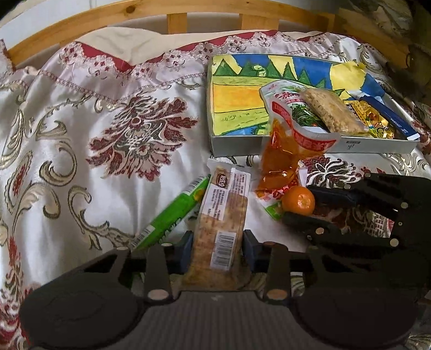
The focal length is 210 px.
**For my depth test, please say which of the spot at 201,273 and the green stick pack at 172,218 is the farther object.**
I'd go with the green stick pack at 172,218.

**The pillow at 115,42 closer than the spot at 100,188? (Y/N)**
N

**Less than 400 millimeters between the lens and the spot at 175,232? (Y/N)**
Y

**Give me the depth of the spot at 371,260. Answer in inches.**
It's about 3.8 inches away.

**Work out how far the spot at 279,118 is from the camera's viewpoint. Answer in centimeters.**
That's 16.6 centimeters.

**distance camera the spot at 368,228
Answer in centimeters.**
The camera is 16.1 centimeters from the spot at 368,228.

